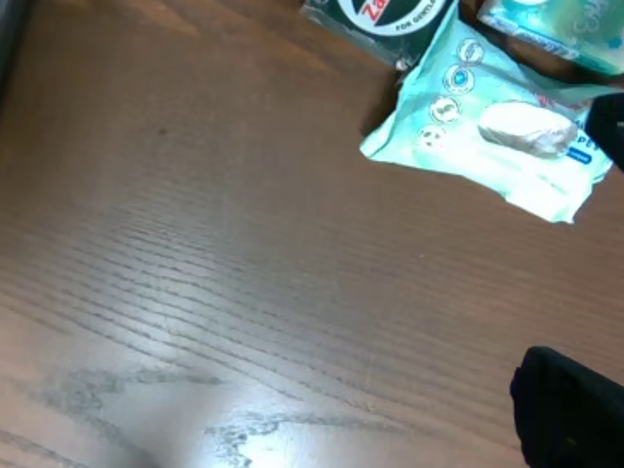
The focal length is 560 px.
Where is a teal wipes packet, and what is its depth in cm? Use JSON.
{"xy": [486, 122], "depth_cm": 27.2}
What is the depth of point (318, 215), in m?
0.302
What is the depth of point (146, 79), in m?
0.301
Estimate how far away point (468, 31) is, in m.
0.268
